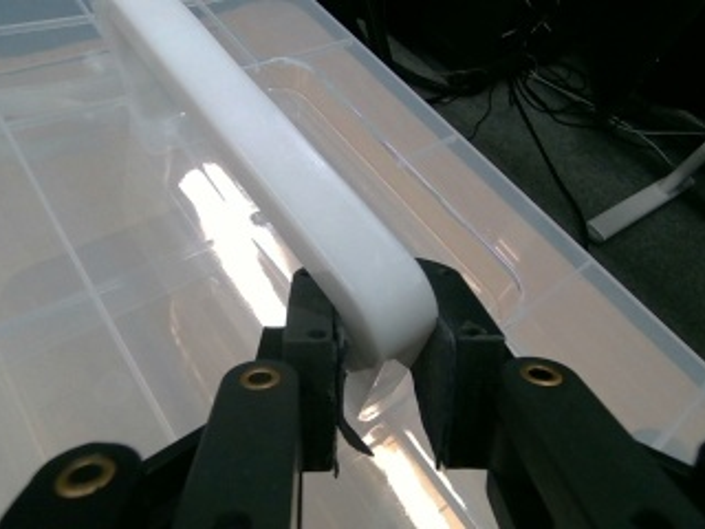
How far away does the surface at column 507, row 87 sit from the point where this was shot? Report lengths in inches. The depth is 65.3 in.
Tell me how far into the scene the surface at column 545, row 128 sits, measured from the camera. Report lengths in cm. 158.9 cm or so.
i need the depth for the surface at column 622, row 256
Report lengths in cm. 134.0 cm.
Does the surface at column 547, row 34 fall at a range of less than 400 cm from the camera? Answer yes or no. Yes.
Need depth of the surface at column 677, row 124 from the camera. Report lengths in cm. Depth: 171.4 cm.
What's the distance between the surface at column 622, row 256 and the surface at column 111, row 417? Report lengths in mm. The distance is about 1406 mm.
